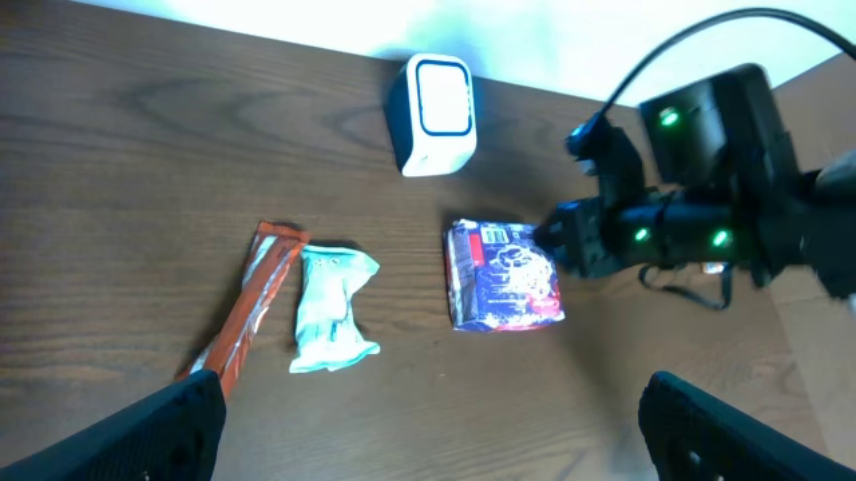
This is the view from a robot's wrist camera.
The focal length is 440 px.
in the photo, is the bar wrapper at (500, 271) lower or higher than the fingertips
Higher
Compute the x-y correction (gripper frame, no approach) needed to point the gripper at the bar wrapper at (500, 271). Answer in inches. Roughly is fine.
Right by 3 in; down by 7 in
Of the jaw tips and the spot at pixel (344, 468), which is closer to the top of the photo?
The jaw tips
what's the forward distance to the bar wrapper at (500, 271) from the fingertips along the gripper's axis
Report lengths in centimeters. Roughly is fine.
34 cm
